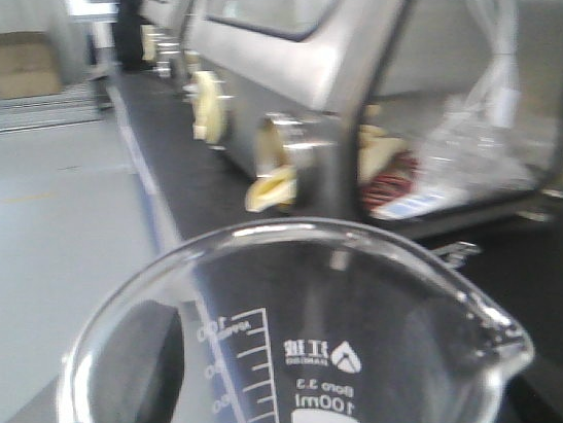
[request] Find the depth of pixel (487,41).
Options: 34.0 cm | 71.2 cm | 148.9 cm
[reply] 71.2 cm
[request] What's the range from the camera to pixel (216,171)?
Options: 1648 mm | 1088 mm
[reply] 1088 mm
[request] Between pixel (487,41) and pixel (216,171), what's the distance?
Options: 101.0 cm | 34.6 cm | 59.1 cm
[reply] 59.1 cm
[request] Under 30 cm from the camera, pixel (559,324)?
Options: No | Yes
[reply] No
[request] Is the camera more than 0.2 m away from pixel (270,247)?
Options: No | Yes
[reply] No
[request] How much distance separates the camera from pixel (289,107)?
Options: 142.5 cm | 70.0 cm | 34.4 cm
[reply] 70.0 cm
